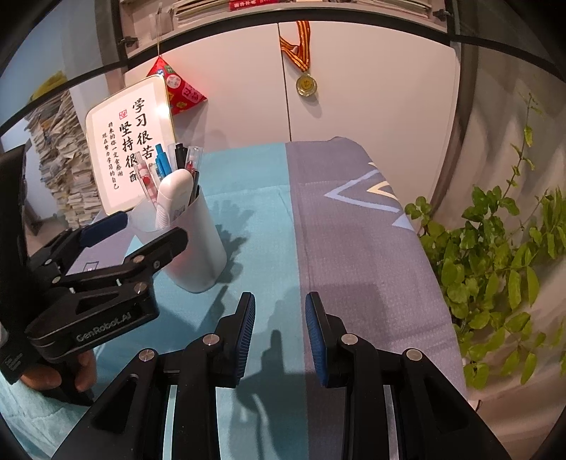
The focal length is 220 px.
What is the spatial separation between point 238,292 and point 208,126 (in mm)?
568

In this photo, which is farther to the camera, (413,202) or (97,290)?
(413,202)

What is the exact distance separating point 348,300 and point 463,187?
28.83 inches

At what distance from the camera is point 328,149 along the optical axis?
40.1 cm

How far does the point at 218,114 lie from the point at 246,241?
19.39 inches

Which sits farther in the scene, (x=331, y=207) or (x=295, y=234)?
(x=331, y=207)

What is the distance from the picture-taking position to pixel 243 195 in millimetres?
317

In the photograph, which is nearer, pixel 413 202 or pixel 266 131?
pixel 266 131

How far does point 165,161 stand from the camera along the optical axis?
17.5 cm

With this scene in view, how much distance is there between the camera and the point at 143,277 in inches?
3.79

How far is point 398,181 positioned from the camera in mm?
654

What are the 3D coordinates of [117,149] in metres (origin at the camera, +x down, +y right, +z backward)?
(-0.170, -0.305, -0.293)

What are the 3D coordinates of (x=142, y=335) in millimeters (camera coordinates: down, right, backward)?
(98, -145, -178)

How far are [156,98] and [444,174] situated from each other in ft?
2.87

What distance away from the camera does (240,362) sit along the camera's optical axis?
0.07 m

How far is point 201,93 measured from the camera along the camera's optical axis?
0.49 meters

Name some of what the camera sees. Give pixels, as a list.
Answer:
- leafy plant (495, 265)

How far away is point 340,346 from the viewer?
0.07 meters
